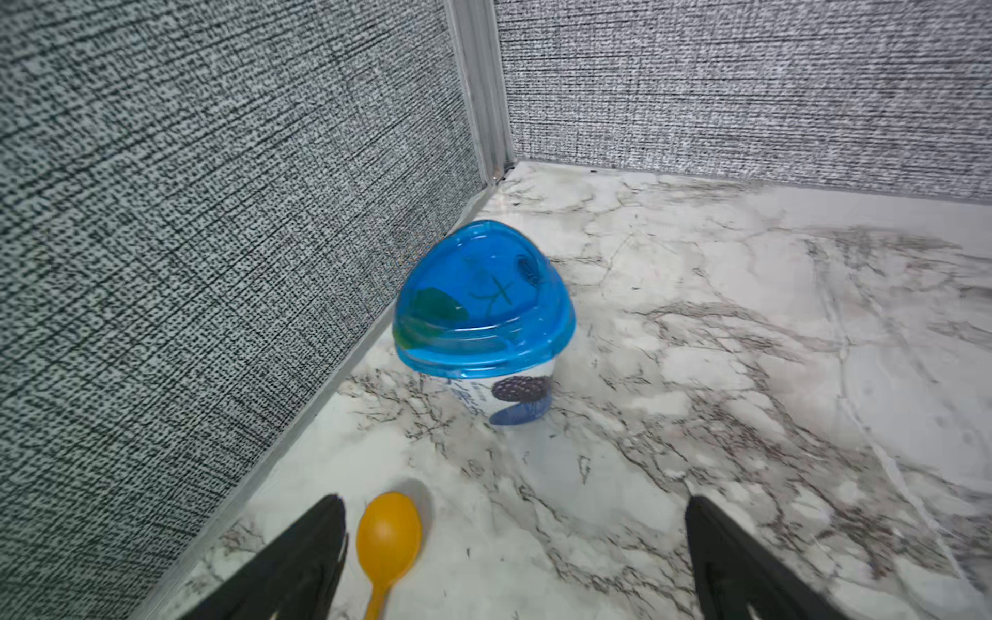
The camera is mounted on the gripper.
How far from the tips of my gripper is the cup at (483, 322)? [cm] 8.2 cm
How far from the tips of my gripper is the spoon at (388, 536)? [cm] 14.0 cm
